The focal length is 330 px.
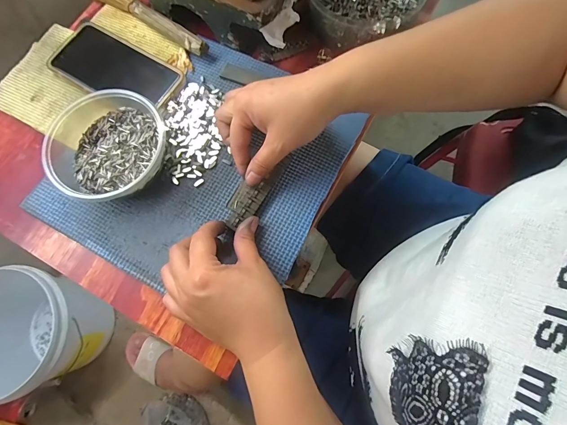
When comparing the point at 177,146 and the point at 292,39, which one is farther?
the point at 292,39

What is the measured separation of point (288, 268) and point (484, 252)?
0.168 m

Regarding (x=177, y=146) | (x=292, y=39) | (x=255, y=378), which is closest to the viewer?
(x=255, y=378)

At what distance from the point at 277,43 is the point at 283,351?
325 mm

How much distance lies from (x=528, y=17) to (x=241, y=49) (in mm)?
279

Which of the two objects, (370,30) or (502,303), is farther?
(370,30)

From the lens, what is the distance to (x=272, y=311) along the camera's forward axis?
25.8 centimetres

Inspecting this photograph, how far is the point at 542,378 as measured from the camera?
0.154 m

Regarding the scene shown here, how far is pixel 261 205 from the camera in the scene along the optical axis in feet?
1.099

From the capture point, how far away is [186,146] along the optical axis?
0.359m

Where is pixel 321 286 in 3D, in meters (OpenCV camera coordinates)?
(0.125, 0.241, 1.080)

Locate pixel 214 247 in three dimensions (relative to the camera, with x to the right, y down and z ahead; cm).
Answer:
(-5.7, 2.9, 27.8)

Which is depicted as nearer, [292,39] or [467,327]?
[467,327]

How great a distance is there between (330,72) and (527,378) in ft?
0.756

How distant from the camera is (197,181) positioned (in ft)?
1.134

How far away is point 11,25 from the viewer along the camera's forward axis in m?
0.511

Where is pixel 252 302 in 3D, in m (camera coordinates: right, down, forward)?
(-0.023, 0.067, 0.249)

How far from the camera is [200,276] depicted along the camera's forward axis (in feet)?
0.828

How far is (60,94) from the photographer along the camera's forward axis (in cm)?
39.0

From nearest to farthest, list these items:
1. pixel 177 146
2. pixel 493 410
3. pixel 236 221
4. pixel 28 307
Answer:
pixel 493 410 → pixel 236 221 → pixel 177 146 → pixel 28 307

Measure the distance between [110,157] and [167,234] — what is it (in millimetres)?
98

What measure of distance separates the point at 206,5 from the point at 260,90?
159 millimetres

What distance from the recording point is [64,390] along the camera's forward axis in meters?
0.912
